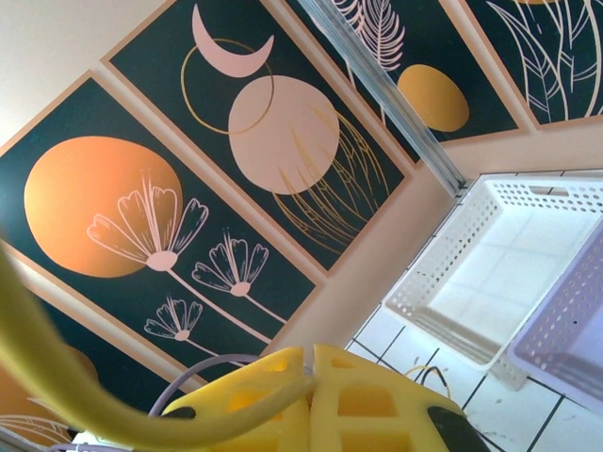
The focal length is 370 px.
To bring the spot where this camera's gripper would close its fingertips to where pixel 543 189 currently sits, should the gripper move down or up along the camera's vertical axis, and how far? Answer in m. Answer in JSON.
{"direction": "up", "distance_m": 0.103}

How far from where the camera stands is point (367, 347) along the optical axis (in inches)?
30.02

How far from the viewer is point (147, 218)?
0.708m

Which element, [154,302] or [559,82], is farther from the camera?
[154,302]

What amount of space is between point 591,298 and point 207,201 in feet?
2.123

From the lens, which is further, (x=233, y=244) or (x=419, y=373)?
(x=233, y=244)

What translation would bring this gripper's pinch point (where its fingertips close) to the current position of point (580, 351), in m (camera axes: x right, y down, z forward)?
(0.357, 0.122, 0.380)

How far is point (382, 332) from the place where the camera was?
2.498 ft

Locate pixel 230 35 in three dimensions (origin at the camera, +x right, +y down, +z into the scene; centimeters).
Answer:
(-14.1, -38.8, 73.6)

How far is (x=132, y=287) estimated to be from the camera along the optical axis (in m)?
0.709

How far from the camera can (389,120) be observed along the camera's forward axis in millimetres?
894

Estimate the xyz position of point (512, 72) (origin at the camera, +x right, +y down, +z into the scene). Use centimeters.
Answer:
(35.9, -26.9, 62.8)

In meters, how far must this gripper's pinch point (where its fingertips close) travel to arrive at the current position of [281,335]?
0.771

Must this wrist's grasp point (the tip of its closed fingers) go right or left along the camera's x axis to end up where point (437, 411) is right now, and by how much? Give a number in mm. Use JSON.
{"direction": "right", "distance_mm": 21}

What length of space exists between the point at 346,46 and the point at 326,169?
10.63 inches

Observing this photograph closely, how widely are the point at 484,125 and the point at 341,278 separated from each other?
17.77 inches

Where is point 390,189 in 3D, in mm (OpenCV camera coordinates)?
(219, -99, 914)

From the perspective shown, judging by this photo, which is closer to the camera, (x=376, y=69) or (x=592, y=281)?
(x=592, y=281)

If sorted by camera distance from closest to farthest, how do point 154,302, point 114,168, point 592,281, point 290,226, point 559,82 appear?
1. point 592,281
2. point 559,82
3. point 114,168
4. point 154,302
5. point 290,226

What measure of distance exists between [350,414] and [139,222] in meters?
0.708

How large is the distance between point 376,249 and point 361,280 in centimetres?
8.5

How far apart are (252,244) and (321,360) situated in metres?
0.719

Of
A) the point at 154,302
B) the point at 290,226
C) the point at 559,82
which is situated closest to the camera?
the point at 559,82

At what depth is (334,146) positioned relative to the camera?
0.847 metres

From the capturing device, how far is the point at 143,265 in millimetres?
712

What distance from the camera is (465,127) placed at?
80.7cm

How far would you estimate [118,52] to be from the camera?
0.664 meters
